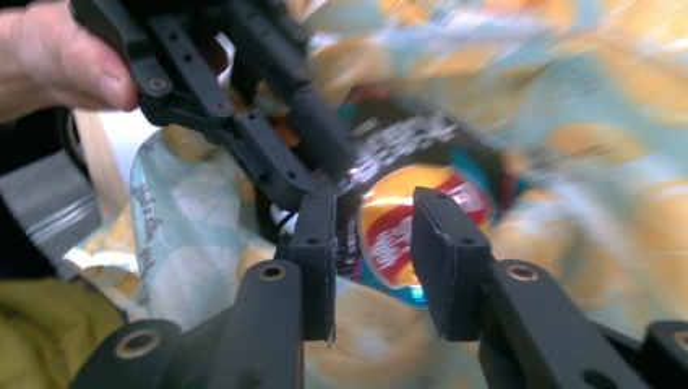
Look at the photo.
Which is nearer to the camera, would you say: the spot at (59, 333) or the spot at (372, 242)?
the spot at (372, 242)

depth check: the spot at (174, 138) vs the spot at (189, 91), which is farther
the spot at (174, 138)

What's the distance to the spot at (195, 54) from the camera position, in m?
approx. 0.134 meters

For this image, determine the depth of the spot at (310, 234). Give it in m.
approx. 0.078 meters

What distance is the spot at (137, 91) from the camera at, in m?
approx. 0.133 meters

